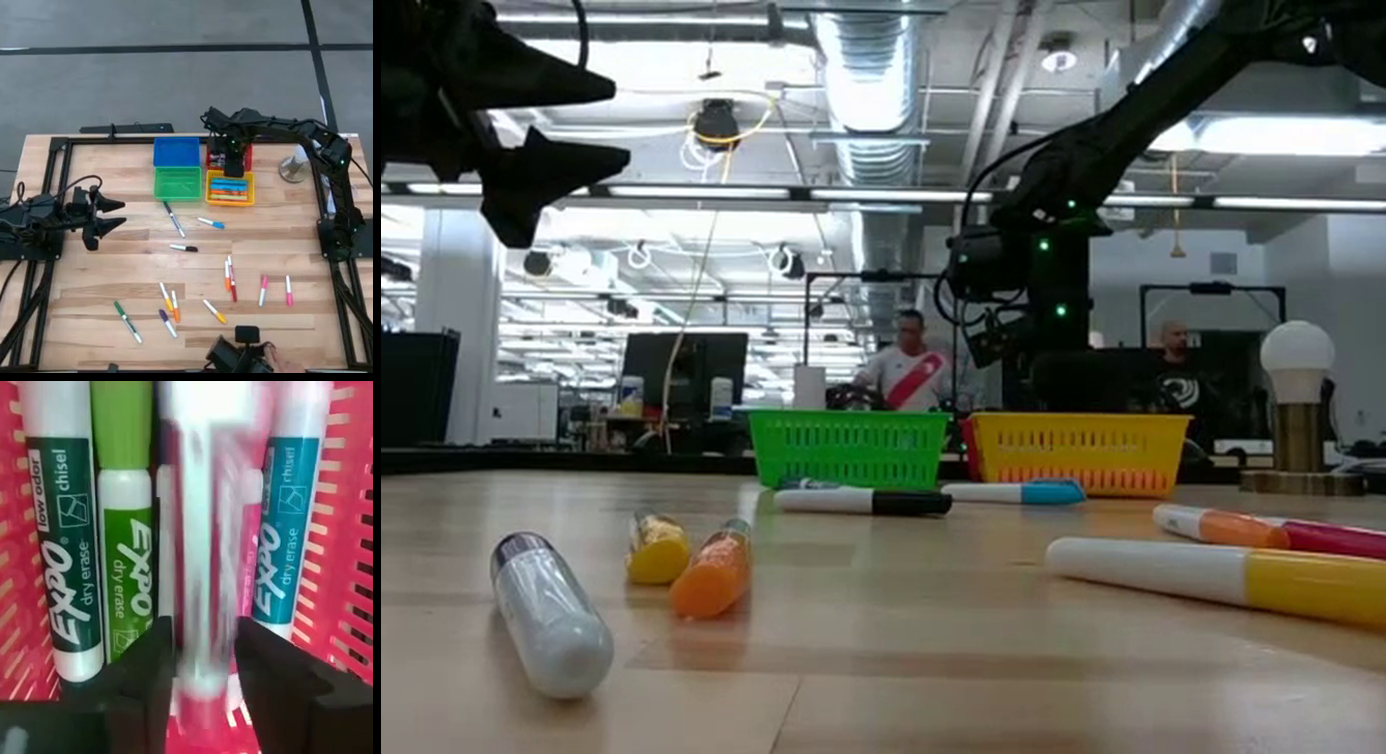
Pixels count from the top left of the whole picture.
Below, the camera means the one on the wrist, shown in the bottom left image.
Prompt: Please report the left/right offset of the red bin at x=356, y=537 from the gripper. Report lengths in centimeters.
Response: Right 4.7 cm

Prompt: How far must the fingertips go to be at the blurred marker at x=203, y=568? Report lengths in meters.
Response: 0.023 m

